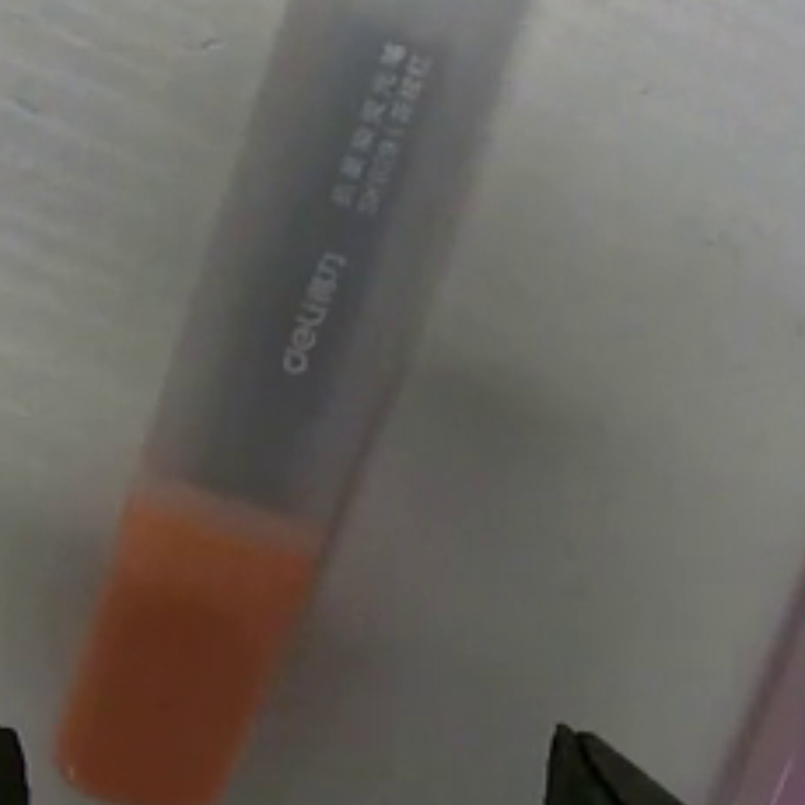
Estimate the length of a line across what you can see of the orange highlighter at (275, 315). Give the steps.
Real span ≈ 2.6 cm
Edge pixels: (197, 290), (407, 358)
Span in pixels = sqrt((407 - 197)^2 + (358 - 290)^2) = 221 px
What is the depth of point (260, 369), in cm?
15.7
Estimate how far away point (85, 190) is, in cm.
15.8
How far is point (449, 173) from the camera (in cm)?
15.2
